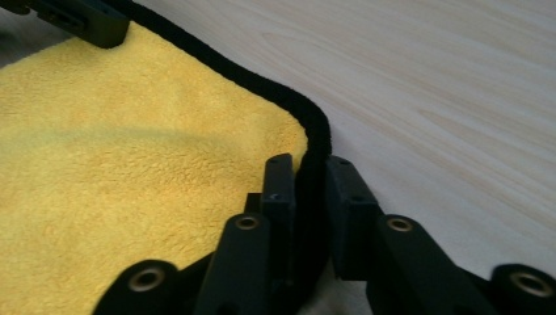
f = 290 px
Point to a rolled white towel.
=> I don't see a rolled white towel.
Along the viewing direction, how far away is the hem seen at (314, 168)? Reply in plain English.
=> Depth: 3.8 inches.
how far away is the surface at (429, 41) from the surface at (245, 197)
Reply in plain English.
=> About 5.4 inches apart.
Is distance camera to the surface at (369, 61) smaller than 4 inches?
=> nope
Find the towel. Give the pixel, then the depth in inches.
=> (131, 177), 3.9 inches
